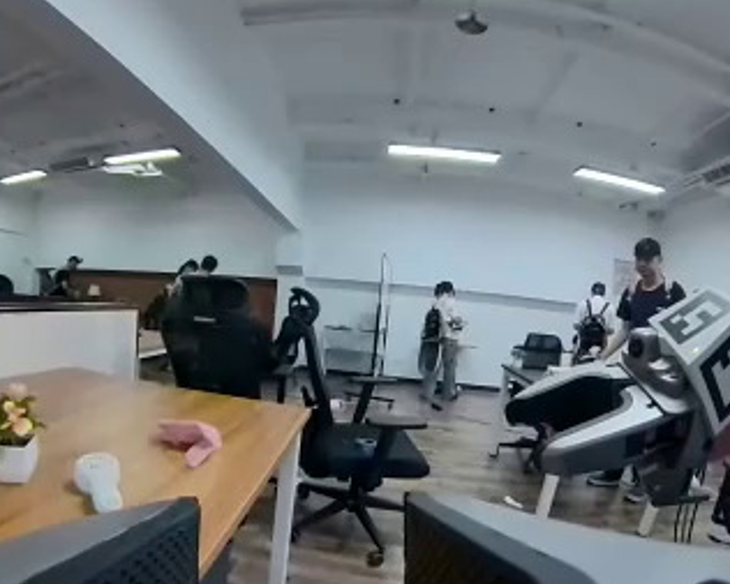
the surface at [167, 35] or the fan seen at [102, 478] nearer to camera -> fan seen at [102, 478]
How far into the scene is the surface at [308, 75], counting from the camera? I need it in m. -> 3.489
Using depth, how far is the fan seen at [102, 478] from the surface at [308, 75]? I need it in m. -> 4.090
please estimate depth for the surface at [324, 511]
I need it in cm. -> 143.0
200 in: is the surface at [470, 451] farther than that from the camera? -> No
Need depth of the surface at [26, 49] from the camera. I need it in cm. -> 216.3
